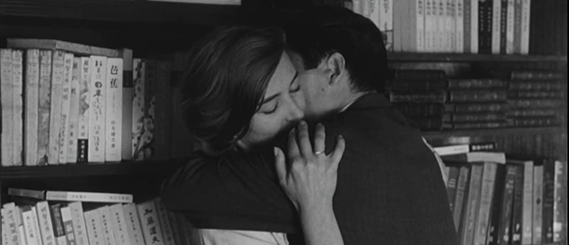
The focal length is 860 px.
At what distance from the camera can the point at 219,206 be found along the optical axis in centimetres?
148

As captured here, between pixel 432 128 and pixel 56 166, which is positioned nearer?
pixel 56 166

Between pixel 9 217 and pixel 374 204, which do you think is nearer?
pixel 374 204

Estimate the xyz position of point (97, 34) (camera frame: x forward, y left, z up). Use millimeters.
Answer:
(2053, 444, 209)

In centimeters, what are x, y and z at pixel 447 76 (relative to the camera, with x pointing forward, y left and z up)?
(233, -44, 12)

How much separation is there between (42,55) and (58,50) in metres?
0.04

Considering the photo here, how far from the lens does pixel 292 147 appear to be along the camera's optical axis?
1.51 meters

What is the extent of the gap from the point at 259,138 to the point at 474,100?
870mm

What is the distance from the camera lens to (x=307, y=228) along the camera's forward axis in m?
1.46

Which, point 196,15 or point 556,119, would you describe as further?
point 556,119

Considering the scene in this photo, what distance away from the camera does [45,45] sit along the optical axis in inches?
68.6

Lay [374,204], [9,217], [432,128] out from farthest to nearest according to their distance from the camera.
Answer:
[432,128]
[9,217]
[374,204]

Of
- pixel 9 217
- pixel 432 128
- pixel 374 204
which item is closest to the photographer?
pixel 374 204

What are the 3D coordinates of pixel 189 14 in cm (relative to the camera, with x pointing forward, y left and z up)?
(180, 20, 23)

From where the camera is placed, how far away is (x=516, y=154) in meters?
2.56

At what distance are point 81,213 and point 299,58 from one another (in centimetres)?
60

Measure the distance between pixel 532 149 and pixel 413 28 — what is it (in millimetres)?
630

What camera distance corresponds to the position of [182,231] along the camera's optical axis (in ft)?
6.38

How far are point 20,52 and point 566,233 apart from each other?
1596mm

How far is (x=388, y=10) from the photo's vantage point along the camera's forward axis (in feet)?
7.09

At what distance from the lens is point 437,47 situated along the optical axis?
2232 mm

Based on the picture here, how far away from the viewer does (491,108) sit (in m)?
2.31

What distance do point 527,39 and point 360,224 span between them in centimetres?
113
